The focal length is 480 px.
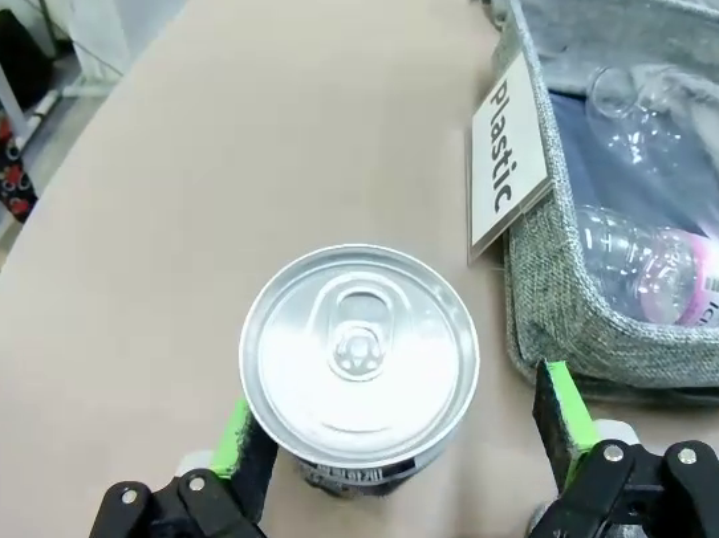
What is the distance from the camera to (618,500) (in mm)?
82

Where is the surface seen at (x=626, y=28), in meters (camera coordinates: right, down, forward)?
(0.215, -0.196, 0.314)

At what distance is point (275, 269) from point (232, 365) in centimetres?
5.9

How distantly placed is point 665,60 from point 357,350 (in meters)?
0.399

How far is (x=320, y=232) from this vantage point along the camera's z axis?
27.7cm

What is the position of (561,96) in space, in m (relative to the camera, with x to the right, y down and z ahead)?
(0.164, -0.142, 0.352)

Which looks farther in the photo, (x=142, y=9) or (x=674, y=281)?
(x=142, y=9)

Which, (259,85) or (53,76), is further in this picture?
(53,76)

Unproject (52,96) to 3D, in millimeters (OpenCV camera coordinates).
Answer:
(-1272, -696, 1608)

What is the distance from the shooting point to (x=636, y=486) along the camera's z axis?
0.273 ft

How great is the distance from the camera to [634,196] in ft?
0.969

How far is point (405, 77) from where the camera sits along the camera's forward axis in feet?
1.187

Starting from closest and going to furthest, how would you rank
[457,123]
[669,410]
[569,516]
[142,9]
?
[569,516]
[669,410]
[457,123]
[142,9]

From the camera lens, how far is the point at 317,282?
113mm

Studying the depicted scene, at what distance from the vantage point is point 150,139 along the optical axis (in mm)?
315

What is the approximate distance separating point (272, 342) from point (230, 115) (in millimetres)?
268

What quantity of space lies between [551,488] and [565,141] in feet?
0.783

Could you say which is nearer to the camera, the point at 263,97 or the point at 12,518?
the point at 12,518

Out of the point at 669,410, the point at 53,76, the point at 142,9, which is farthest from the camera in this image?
the point at 53,76

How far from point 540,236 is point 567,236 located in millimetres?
33

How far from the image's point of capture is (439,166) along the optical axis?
0.310 m

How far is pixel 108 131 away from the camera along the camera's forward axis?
1.047ft

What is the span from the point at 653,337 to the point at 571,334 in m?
0.037
